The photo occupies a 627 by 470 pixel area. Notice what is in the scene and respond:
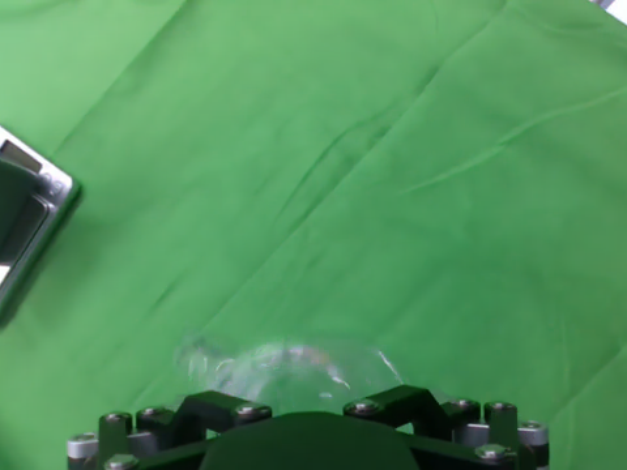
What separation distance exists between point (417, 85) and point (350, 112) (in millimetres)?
44

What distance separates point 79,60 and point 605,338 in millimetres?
400

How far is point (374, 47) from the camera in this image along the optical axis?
1.237ft

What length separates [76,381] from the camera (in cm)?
40.2

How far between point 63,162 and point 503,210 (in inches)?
12.19

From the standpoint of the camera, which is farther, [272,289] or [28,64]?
[28,64]

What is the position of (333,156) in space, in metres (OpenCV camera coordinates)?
(0.013, -0.050, 0.374)

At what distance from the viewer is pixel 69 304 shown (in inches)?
16.29

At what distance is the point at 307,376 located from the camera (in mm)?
356

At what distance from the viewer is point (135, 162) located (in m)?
0.417

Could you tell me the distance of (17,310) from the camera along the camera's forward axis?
0.425 meters

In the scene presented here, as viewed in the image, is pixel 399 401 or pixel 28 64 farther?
pixel 28 64

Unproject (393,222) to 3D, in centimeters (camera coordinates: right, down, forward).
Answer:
(4.9, -0.8, 35.6)

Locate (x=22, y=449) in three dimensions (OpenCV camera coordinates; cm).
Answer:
(-19.7, 14.6, 40.5)

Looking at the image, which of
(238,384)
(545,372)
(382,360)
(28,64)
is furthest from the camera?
(28,64)

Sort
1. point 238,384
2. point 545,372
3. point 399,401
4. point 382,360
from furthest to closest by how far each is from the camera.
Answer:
point 238,384
point 382,360
point 545,372
point 399,401

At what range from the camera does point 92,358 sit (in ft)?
1.318

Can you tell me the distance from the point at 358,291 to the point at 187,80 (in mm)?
193

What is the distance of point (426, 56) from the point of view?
366mm

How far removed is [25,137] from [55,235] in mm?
83

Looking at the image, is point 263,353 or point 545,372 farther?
point 263,353

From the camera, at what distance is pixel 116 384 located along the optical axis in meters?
0.393
